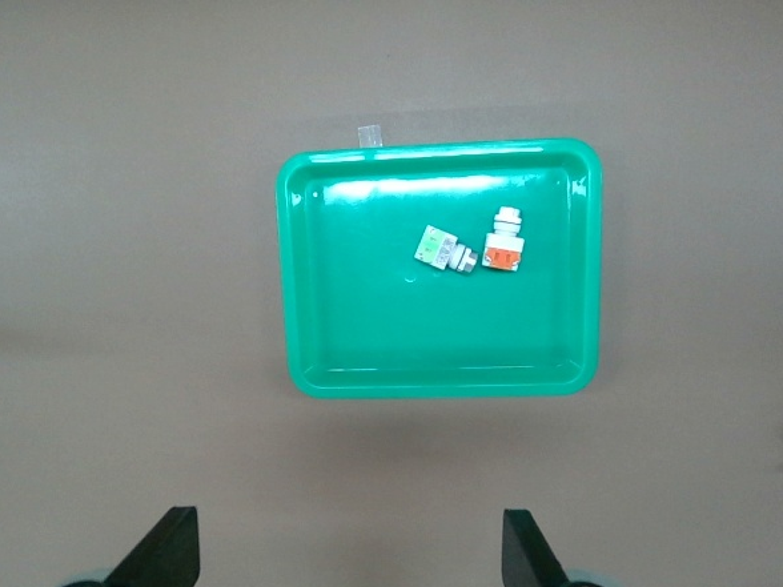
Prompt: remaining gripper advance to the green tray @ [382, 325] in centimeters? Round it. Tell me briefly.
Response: Something like 42 cm.

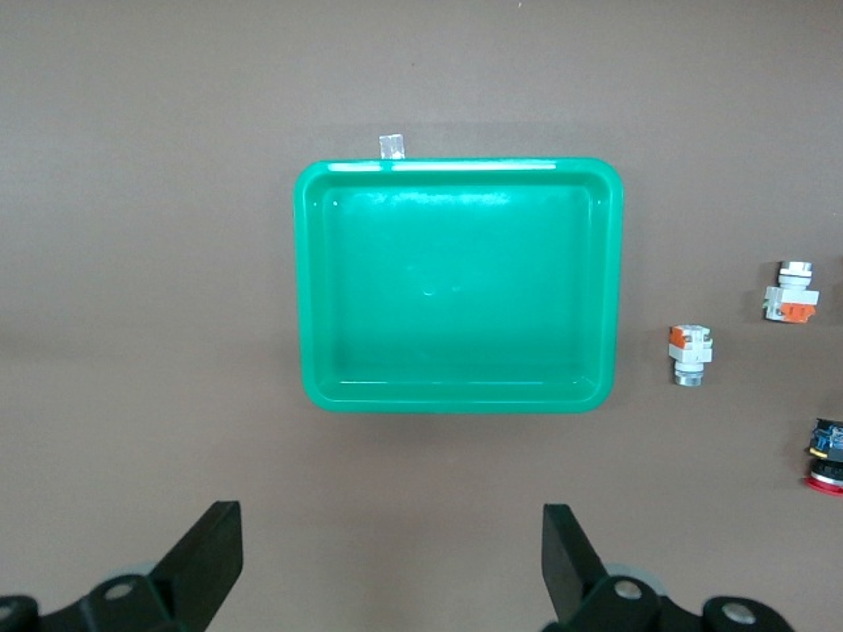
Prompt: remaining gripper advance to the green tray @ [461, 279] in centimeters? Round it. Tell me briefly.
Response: Something like 39 cm.

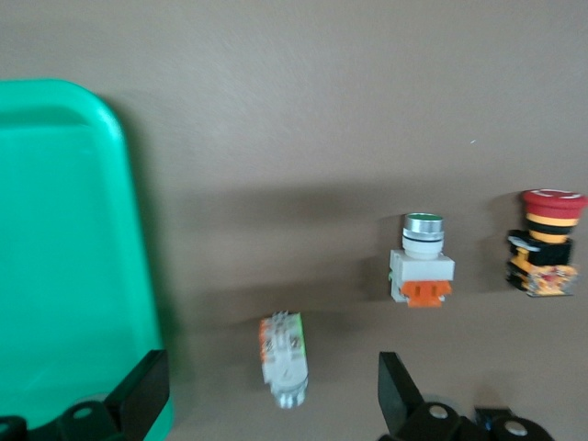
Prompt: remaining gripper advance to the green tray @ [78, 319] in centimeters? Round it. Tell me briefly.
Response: Something like 11 cm.

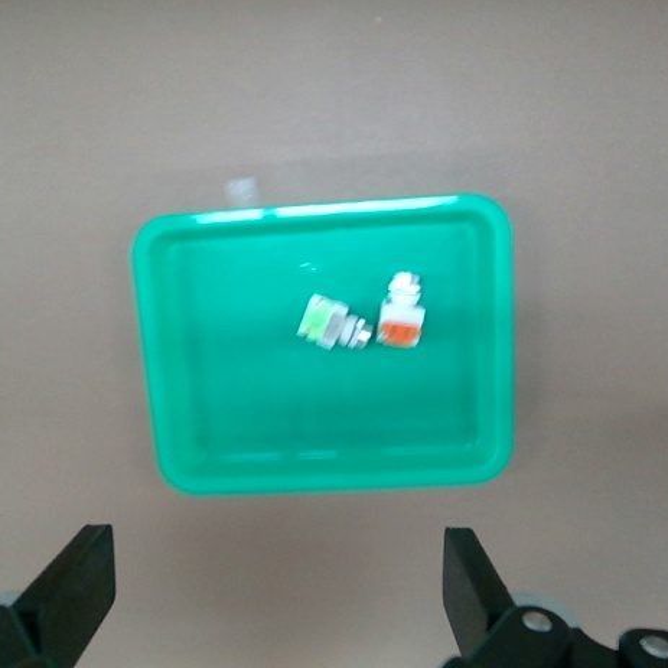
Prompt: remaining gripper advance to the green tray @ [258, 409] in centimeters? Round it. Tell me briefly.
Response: Something like 38 cm.

